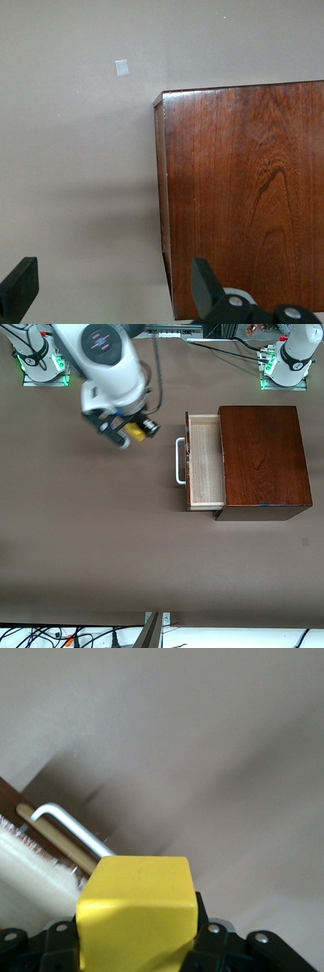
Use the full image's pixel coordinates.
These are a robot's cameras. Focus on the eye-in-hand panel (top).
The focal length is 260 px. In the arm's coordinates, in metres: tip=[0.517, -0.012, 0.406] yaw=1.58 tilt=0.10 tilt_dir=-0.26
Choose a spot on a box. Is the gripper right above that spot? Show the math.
Box: at (254, 196)
Spot straight below the gripper: (131, 158)
Gap right in the picture ≈ 0.178 m
Gap up in the picture ≈ -0.023 m
Picture right, in the arm's axes = (cos(yaw), sin(yaw)) = (cos(1.58), sin(1.58)) = (-0.009, 1.000)
Picture up, in the arm's axes = (-sin(yaw), cos(yaw)) = (-1.000, -0.009)
Move = gap right × picture right + gap up × picture up = 0.178 × (-0.009, 1.000) + (-0.023) × (-1.000, -0.009) = (0.021, 0.178) m
Target = tip + move = (0.517, -0.012) + (0.021, 0.178) = (0.538, 0.166) m
Distance to move = √(0.021² + 0.178²) = 0.179 m
Lined up (within 0.02 m)? 0.179 ≥ 0.02, so no
